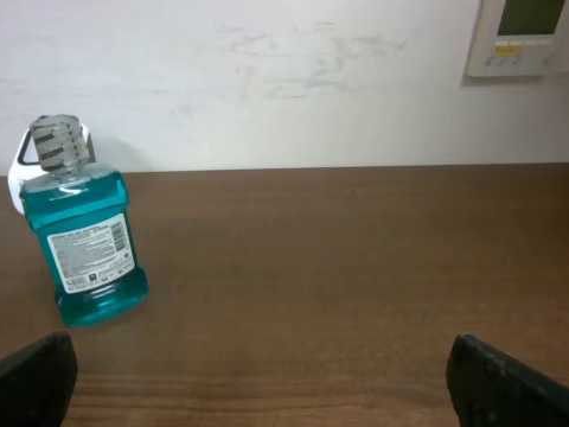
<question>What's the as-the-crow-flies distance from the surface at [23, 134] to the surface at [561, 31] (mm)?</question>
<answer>It comes to 811 mm.</answer>
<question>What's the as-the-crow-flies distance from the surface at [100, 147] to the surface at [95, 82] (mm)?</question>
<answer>It comes to 103 mm.</answer>
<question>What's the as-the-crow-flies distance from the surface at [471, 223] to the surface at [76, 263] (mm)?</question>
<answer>It comes to 447 mm.</answer>
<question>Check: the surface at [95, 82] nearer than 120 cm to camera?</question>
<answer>Yes.</answer>
